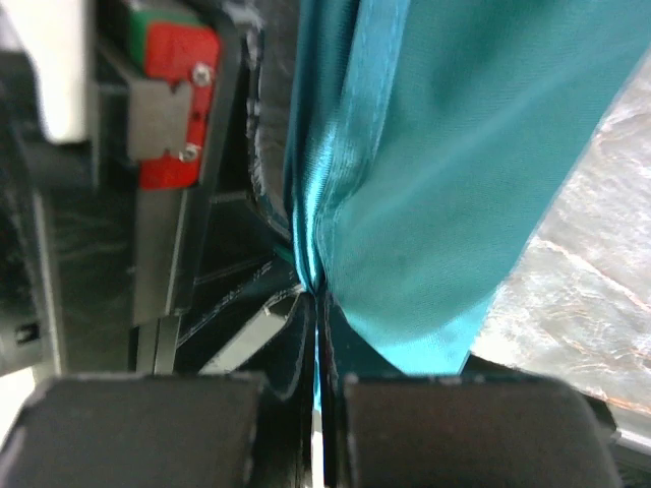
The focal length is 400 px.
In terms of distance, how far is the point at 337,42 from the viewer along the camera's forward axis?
0.118 metres

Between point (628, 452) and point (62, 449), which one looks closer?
point (62, 449)

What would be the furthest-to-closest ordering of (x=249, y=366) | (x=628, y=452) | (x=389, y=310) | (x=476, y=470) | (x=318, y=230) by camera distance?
(x=628, y=452)
(x=389, y=310)
(x=318, y=230)
(x=249, y=366)
(x=476, y=470)

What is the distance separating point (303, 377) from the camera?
2.97 inches

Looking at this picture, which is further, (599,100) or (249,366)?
(599,100)

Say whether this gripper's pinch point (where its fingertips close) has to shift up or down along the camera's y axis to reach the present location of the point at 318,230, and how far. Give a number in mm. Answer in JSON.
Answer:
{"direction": "up", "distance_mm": 26}

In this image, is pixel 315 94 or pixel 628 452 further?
pixel 628 452

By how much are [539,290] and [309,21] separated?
13.6cm

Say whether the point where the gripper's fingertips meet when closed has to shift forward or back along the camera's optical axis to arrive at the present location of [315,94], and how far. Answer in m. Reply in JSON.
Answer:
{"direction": "back", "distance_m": 0.020}

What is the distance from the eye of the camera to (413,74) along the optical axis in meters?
0.123

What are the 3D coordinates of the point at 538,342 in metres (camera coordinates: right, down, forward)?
(0.102, 0.046, 0.187)

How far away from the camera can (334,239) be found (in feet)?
0.511

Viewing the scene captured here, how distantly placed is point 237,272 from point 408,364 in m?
0.118

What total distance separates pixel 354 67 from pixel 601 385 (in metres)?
0.201

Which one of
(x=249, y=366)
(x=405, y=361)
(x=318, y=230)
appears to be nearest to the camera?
(x=249, y=366)

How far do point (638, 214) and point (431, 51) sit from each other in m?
0.091

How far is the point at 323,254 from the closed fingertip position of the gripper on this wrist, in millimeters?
18

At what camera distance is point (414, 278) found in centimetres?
16.8

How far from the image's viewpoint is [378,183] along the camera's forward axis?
5.77 inches

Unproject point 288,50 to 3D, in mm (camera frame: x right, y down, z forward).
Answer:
(-10, -58, 118)

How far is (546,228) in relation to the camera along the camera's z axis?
145 millimetres

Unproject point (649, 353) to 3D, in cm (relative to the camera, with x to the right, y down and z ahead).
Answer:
(14.9, 5.0, 18.0)

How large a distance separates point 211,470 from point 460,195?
5.26 inches

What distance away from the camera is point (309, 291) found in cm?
14.5

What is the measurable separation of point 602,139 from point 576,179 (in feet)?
0.048

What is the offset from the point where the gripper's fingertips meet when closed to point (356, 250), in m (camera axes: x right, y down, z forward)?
(0.015, -0.019, 0.010)

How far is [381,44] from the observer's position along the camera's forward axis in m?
0.115
